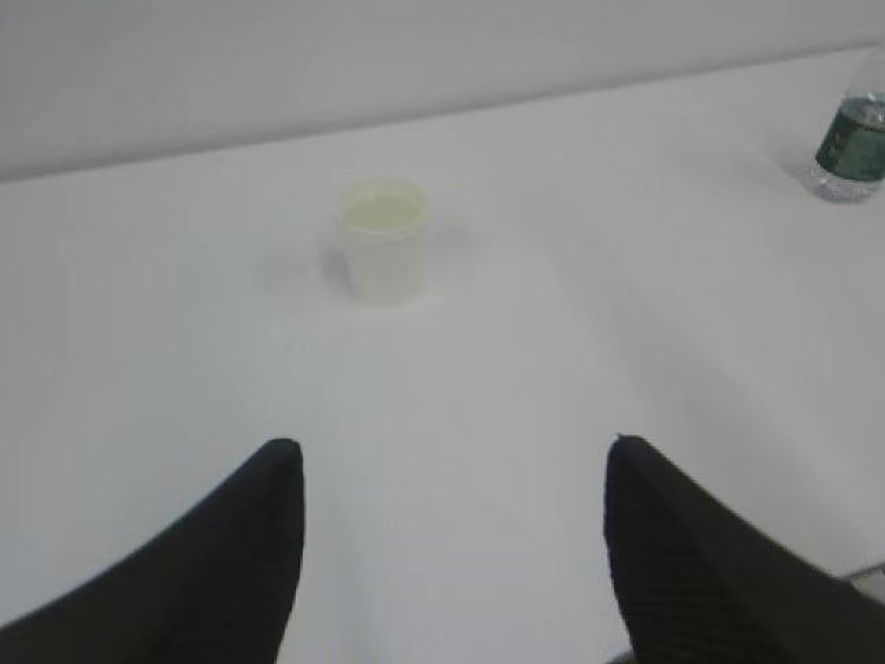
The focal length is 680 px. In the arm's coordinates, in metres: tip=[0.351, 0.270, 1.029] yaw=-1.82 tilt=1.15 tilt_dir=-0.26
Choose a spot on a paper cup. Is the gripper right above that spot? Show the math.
Paper cup: at (383, 240)
Where the gripper would land: below the picture
Offset right in the picture: about -0.043 m
Offset up in the picture: about 0.312 m
Picture right, in the arm's axes = (cos(yaw), sin(yaw)) = (cos(-1.82), sin(-1.82)) = (-0.247, -0.969)
Picture up, in the arm's axes = (-sin(yaw), cos(yaw)) = (0.969, -0.247)
Move = offset right * picture right + offset up * picture up = -0.043 * (-0.247, -0.969) + 0.312 * (0.969, -0.247) = (0.313, -0.035) m
Target = tip + move = (0.351, 0.270) + (0.313, -0.035) = (0.664, 0.235) m
Distance to move = sqrt(0.313^2 + (-0.035)^2) = 0.315 m
Lined up (within 0.02 m)? 0.315 >= 0.02, so no
